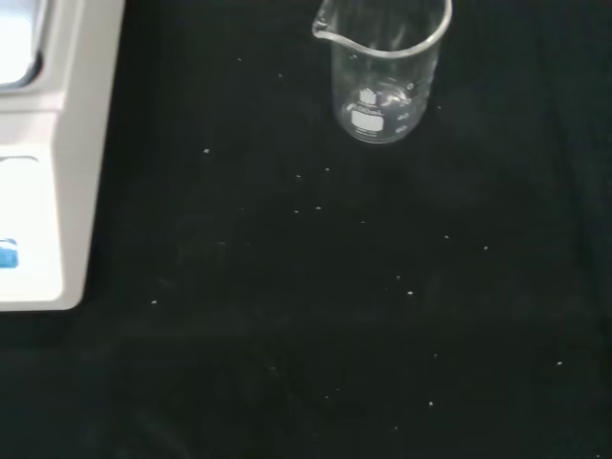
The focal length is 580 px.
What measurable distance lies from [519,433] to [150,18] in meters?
0.306

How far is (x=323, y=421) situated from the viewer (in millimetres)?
266

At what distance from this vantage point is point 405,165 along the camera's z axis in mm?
313

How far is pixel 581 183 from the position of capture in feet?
1.001

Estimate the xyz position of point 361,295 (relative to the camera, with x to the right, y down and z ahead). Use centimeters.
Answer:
(2.6, 3.2, 28.7)

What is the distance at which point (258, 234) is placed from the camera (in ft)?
0.991

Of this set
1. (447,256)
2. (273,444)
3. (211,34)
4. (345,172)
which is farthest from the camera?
(211,34)

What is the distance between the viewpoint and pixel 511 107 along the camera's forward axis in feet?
1.063

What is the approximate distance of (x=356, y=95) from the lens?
287 millimetres

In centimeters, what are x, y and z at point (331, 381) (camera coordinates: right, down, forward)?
(1.0, 7.0, 27.3)

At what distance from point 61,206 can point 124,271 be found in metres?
0.046

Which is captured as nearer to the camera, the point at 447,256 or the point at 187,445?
the point at 187,445

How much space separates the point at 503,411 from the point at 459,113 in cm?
15.8

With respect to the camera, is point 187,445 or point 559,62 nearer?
point 187,445

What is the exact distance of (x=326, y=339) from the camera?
28.0 centimetres

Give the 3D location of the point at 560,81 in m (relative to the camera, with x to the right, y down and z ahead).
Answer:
(0.140, -0.083, 0.329)

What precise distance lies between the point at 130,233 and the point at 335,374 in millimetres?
128

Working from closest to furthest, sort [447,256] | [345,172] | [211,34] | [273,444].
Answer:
[273,444] → [447,256] → [345,172] → [211,34]

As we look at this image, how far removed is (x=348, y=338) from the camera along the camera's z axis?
0.280m

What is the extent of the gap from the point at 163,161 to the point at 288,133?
0.229 ft

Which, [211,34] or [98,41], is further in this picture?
[211,34]

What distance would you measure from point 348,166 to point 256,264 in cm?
7.3

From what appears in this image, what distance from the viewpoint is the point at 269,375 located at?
0.275 m
